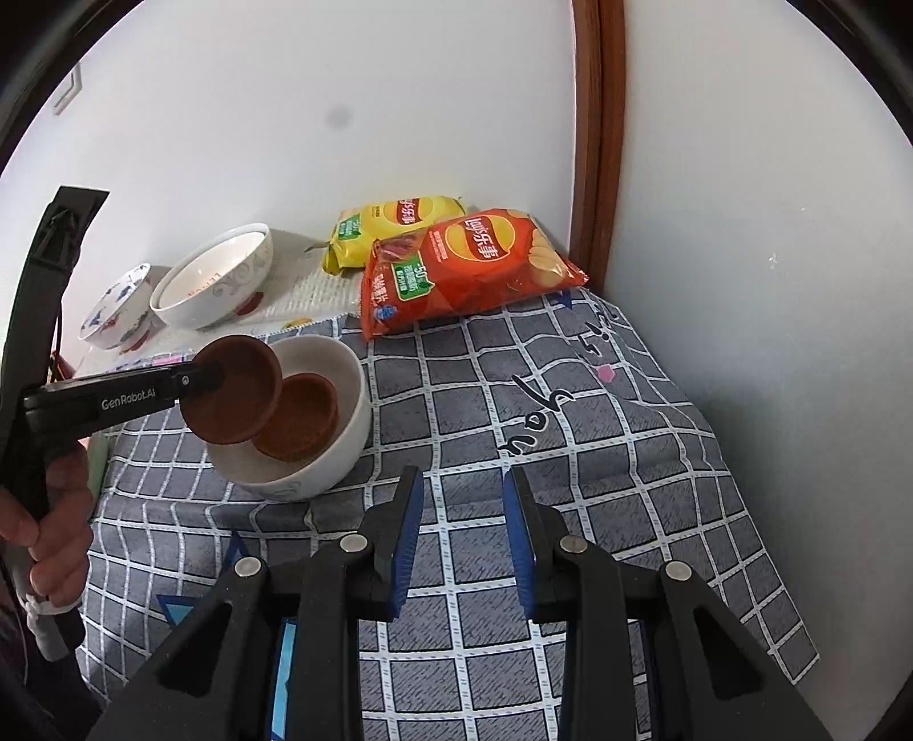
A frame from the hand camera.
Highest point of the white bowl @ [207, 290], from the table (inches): 2.7
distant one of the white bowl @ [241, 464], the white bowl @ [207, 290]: white bowl @ [207, 290]
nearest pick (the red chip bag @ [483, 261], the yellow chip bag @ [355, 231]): red chip bag
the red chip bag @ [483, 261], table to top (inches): 2.6
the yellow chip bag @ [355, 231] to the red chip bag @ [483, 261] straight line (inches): 6.8
